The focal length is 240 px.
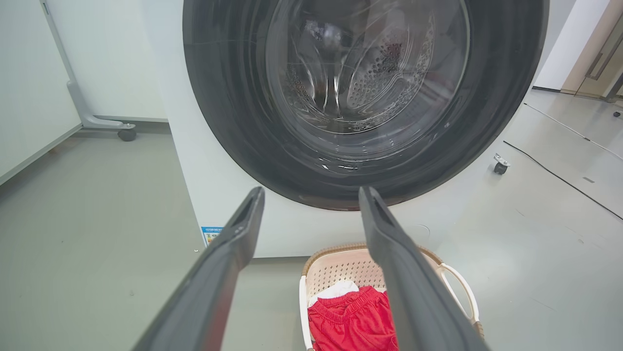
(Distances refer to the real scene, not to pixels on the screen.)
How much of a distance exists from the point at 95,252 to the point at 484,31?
90.4 centimetres

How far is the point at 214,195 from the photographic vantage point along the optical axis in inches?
18.30

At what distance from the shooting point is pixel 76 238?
0.581 metres

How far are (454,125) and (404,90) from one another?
0.104m

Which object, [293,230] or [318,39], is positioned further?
[293,230]

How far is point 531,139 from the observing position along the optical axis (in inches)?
64.88

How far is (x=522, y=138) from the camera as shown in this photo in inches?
65.20

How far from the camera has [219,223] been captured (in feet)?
1.681

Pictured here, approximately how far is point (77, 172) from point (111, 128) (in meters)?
0.359

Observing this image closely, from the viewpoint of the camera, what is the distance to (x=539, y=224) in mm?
911

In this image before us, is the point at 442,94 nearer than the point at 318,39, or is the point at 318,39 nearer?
the point at 318,39

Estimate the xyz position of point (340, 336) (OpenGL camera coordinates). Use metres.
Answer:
(0.052, -0.283, -0.437)

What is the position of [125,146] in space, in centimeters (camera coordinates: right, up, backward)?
(-77.5, 16.4, -94.5)

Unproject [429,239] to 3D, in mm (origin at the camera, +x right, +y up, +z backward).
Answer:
(309, -140, -619)

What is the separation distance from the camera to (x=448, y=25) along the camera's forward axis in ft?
1.071

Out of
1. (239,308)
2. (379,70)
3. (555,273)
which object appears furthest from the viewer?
(555,273)

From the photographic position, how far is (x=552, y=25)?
1.029 feet

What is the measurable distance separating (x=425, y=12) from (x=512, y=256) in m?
0.817

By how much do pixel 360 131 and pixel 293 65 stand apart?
0.163m

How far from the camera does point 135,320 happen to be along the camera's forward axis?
461 mm

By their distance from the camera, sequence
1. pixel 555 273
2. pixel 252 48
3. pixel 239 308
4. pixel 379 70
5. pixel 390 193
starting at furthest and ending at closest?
pixel 555 273, pixel 239 308, pixel 390 193, pixel 379 70, pixel 252 48

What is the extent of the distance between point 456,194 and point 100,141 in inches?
51.77

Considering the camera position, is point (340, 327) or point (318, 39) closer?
point (318, 39)
